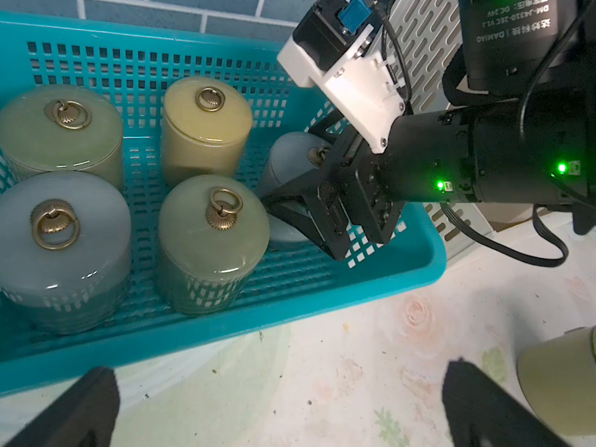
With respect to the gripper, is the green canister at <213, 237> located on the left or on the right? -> Left.
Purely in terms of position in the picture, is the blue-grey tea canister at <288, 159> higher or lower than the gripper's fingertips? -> Higher.
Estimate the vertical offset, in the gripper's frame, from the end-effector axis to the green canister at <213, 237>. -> Down: 2.1 in.
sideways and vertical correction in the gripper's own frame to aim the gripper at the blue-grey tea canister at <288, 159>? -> Right: 0.3 in and down: 1.3 in.
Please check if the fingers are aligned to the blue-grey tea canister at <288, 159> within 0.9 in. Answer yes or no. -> No.
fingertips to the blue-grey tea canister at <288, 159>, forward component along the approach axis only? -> 7.9 in.
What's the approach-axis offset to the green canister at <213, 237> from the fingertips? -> 5.0 in.
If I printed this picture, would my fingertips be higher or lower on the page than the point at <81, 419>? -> Higher.
